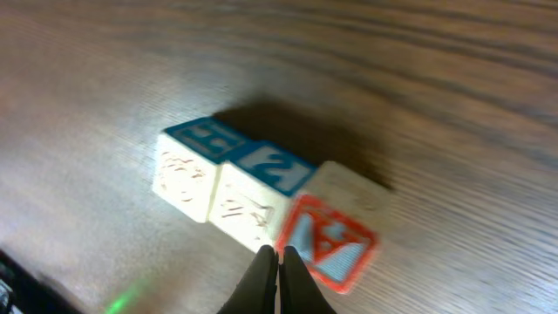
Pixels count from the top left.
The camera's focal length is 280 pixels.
Question: Can you tell how far the point at x=421, y=96 is from the camera?
Answer: ~0.094 meters.

Question: How far into the scene is the point at x=345, y=210, counting from the camera?
Answer: ~0.096 meters.

Question: What is the distance between the camera and the point at x=280, y=45?
Answer: ~0.111 meters.

Question: the depth at the point at x=466, y=199?
Answer: ~0.098 meters.

Question: the depth at the point at x=142, y=13?
Answer: ~0.137 meters.

Question: Let me know whether the point at x=391, y=60 is farther from the camera than 0.06 meters. (Y/N)
Answer: Y.

Question: What's the straight distance from the point at x=280, y=45 over to the point at x=345, y=210?
Answer: ~0.067 meters.

Question: Checking: how far is the point at x=323, y=266 from the point at x=421, y=96?
Answer: ~0.066 meters.

